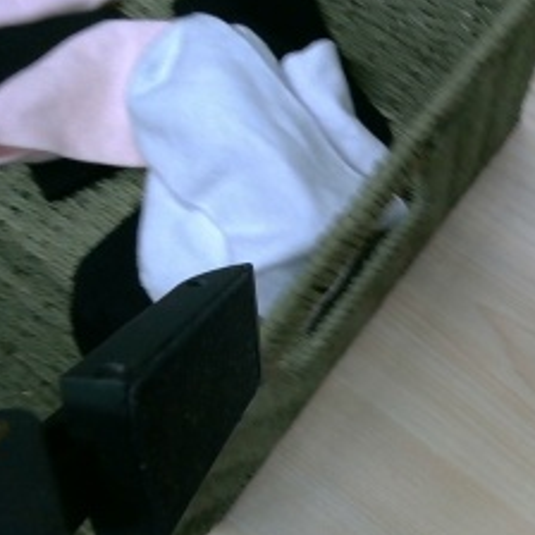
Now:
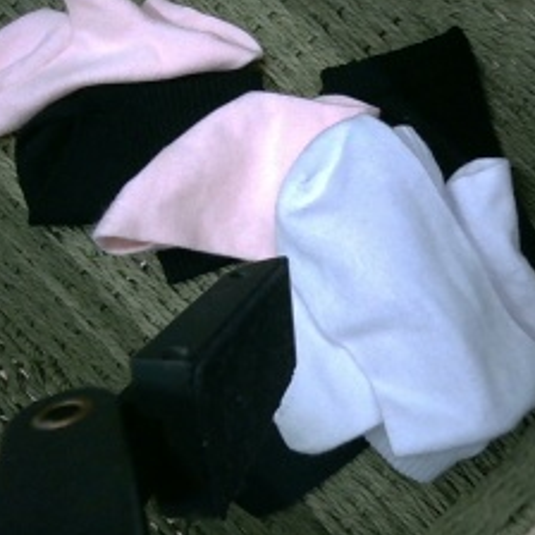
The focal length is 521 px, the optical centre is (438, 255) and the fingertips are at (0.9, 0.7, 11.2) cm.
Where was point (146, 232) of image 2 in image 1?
[8, 137]
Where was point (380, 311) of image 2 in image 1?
[217, 156]
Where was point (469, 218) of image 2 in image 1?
[299, 86]
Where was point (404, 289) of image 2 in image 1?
[233, 132]
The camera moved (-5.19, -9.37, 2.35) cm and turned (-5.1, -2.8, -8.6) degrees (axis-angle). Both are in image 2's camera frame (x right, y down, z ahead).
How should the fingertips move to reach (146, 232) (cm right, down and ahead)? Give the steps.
In image 1: (8, 137)
Lens distortion: small
Corrected for the turn = (8, 137) rotated by (5.1, 2.8, 8.6) degrees = (63, 31)
Disparity in y = 31 - 232 = -201 px
Pixels from centre = 31 - 255 = -224 px
Depth = (focal length × move down - pixels from centre × move ahead) / disparity = (521 × (-9.37) - (-224) × 2.35) / (-201) = (-4881.77 - (-526.4)) / (-201) = -4355.37 / (-201) = 21.7 cm
Right of the camera = (x - centre x) × depth / focal length = (146 - 438) × 21.7 / 521 = -12.2 cm
Down from the camera = (y - centre y) × depth / focal length = (232 - 255) × 21.7 / 521 = -1.0 cm
Offset = (right, down, depth) - fingertips = (-12.2, -1.0, 21.7) - (0.9, 0.7, 11.2) = (-13.1, -1.7, 10.5) cm
Between the fingers? no
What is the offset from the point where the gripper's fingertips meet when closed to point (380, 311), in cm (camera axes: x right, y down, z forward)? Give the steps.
In image 1: (217, 156)
Lens distortion: small
Corrected for the turn = (217, 156) rotated by (5.1, 2.8, 8.6) degrees = (262, 79)
Disparity in y = 79 - 311 = -232 px
Pixels from centre = 79 - 255 = -176 px
Depth = (focal length × move down - pixels from centre × move ahead) / disparity = (521 × (-9.37) - (-176) × 2.35) / (-232) = (-4881.77 - (-413.6)) / (-232) = -4468.17 / (-232) = 19.3 cm
Right of the camera = (x - centre x) × depth / focal length = (380 - 438) × 19.3 / 521 = -2.1 cm
Down from the camera = (y - centre y) × depth / focal length = (311 - 255) × 19.3 / 521 = 2.1 cm
Offset = (right, down, depth) - fingertips = (-2.1, 2.1, 19.3) - (0.9, 0.7, 11.2) = (-3.0, 1.4, 8.1) cm
Between the fingers? no
